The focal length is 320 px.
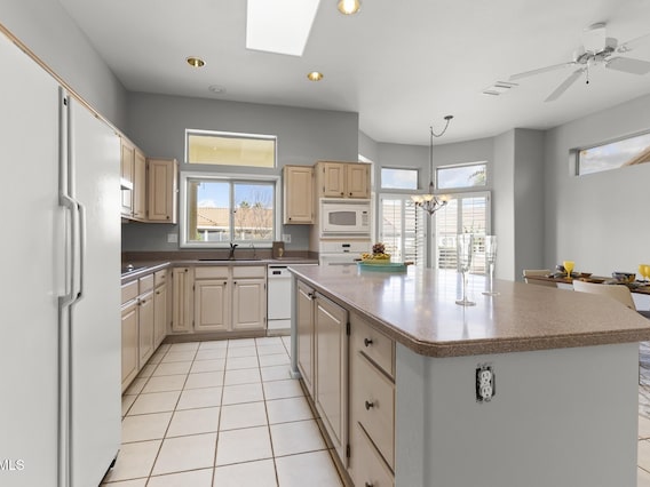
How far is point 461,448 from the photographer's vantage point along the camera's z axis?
34.0 inches

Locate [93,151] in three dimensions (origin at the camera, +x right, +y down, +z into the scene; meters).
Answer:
(-0.98, -0.39, 1.31)

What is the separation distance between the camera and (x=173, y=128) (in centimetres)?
418

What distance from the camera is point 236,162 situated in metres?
4.50

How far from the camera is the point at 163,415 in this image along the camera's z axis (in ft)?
6.86

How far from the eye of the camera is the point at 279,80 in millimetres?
3874

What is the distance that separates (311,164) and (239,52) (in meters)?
1.82

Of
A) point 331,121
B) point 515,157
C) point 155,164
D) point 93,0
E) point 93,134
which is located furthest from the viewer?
point 515,157

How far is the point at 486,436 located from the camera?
0.89m

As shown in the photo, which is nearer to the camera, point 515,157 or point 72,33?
point 72,33

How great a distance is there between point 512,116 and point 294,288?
474 cm

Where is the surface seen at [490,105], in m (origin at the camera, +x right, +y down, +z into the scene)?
(2.41, -2.02, 4.84)

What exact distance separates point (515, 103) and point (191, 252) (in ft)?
16.5

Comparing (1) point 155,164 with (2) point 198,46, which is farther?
(1) point 155,164

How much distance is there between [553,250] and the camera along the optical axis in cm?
588

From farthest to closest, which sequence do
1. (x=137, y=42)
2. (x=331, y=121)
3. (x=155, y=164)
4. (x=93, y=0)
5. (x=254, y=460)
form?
(x=331, y=121) → (x=155, y=164) → (x=137, y=42) → (x=93, y=0) → (x=254, y=460)

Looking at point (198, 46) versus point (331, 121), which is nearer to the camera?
point (198, 46)

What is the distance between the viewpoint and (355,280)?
1923mm

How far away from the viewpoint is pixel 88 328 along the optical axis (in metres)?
1.27

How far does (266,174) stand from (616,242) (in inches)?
205

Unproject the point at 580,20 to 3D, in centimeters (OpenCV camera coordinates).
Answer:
(223, -196, 293)

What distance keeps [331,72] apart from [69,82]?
2.57 metres

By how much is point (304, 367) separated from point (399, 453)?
4.73ft
